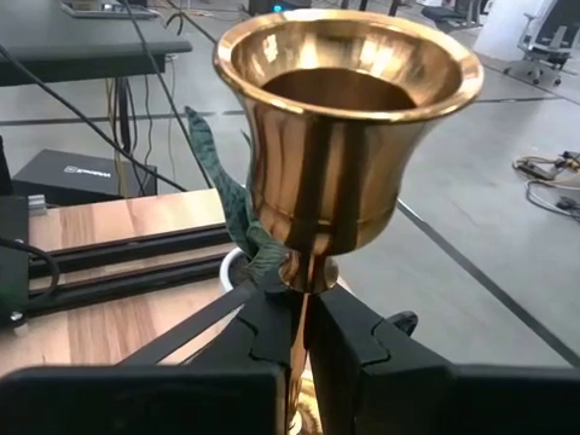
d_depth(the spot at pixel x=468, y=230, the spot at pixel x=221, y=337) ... 223 centimetres
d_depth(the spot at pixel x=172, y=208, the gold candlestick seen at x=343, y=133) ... 49 centimetres
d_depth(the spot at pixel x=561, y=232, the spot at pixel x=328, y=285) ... 236 centimetres
